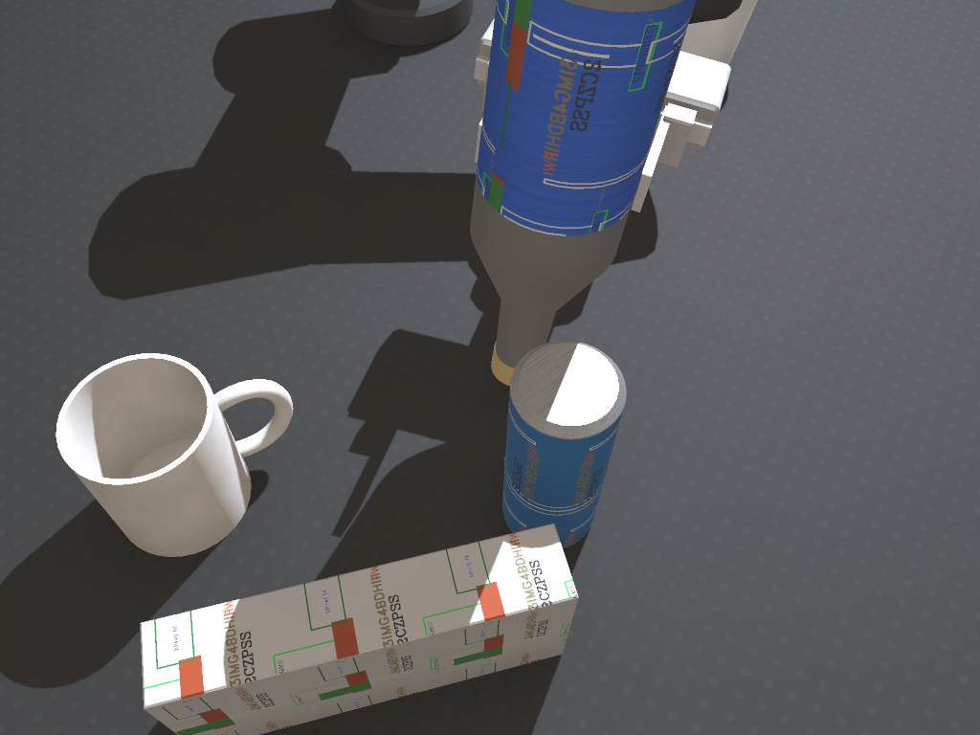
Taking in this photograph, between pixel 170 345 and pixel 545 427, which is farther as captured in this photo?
pixel 170 345

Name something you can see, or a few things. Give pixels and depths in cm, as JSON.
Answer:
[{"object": "box", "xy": [359, 636], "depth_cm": 37.5}, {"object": "mug", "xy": [152, 432], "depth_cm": 50.6}]

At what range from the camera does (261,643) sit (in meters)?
0.373

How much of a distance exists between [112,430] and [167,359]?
6.1 cm

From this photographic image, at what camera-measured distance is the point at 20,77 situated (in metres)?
0.714

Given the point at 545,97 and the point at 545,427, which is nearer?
the point at 545,97

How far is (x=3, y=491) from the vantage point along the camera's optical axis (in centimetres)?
50.7

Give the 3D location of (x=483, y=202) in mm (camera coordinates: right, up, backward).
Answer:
(-3, 77, -407)

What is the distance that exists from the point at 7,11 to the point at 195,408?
1.640 feet

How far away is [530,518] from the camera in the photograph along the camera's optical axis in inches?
18.15

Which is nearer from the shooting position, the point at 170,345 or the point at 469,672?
the point at 469,672

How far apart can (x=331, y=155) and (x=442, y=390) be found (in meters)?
0.231

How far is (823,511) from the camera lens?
0.508 m

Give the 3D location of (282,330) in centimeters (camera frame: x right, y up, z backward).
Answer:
(-13.6, 2.4, -57.5)

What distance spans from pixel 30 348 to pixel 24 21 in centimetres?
36.1

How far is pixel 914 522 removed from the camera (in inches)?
19.90

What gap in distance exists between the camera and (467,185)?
0.653m

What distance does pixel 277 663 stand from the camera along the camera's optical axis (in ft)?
1.209
